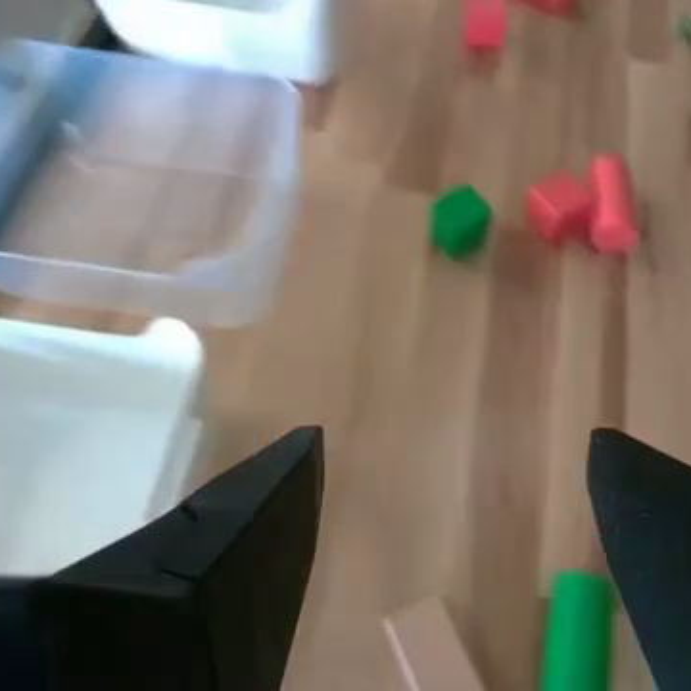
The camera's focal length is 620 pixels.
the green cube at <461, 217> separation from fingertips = 297 millimetres
